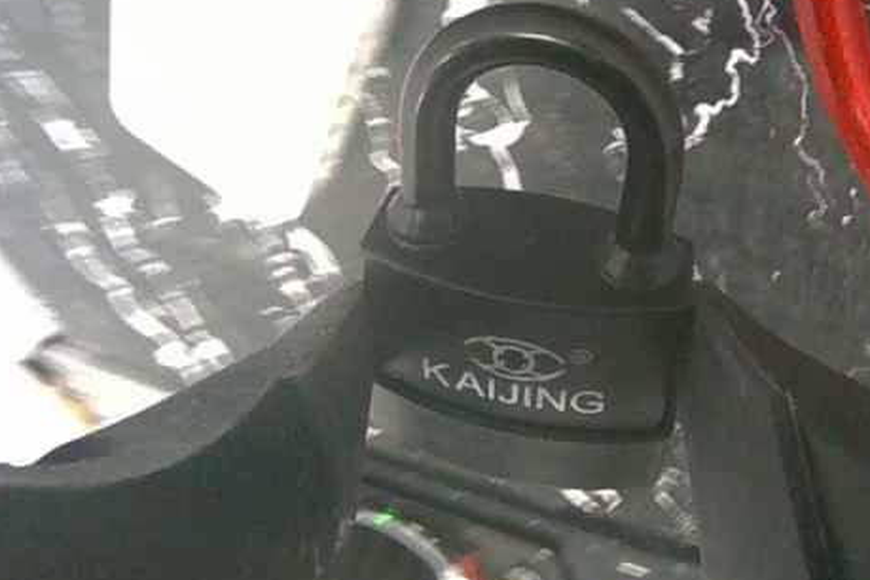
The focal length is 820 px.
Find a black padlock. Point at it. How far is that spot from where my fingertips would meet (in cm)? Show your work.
Where the fingertips would meet: at (498, 289), depth: about 14.9 cm
Black padlock: at (525, 289), depth: about 12.8 cm
Ahead = object depth - fingertip depth = 12.8 - 14.9 = -2.1 cm
Right of the fingertips: about 0.5 cm
Down from the fingertips: about -0.3 cm
Distance = sqrt(ahead^2 + right^2 + down^2) = sqrt((-2.1)^2 + 0.5^2 + (-0.3)^2) = 2.2 cm
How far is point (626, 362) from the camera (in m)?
0.130
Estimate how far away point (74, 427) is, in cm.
63.1
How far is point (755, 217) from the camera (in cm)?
21.8
